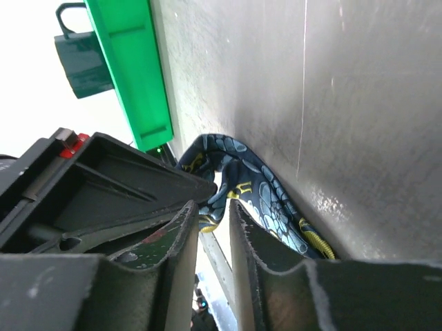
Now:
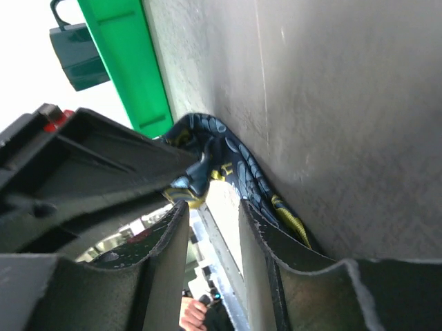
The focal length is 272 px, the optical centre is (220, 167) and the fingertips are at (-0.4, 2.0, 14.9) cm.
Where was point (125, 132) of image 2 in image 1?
[142, 157]
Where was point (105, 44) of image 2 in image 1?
[114, 56]
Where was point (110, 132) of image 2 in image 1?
[126, 157]
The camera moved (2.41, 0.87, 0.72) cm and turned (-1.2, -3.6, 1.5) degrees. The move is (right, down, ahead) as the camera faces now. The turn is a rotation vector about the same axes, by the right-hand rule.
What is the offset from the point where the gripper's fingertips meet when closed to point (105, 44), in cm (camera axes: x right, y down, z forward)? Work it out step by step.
Same point in image 1: (114, 56)
Lens distortion: small
With the camera's turn undone = (114, 56) rotated by (1.2, 3.6, -1.5) degrees = (130, 54)
Shift in x = 130 - 105 = 25 px
Pixels from centre = 130 - 220 = -90 px
Depth = (focal length · move right - pixels from centre · move ahead) / shift = (272 · 2.41 - (-90) · 0.72) / 25 = (655.52 - (-64.8)) / 25 = 720.32 / 25 = 28.8 cm
Right of the camera ≈ -12.4 cm
Down from the camera ≈ -13.3 cm
From the fingertips = (right, down, depth) - fingertips = (-12.4, -13.3, 28.8) - (-0.4, 2.0, 14.9) = (-12.0, -15.3, 13.9) cm
Between the fingers? no
